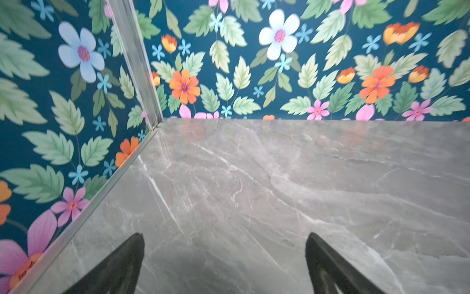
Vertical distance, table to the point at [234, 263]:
0.0 centimeters
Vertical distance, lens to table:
20.7 centimeters
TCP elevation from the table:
11.2 centimeters
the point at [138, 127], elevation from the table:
2.3 centimeters
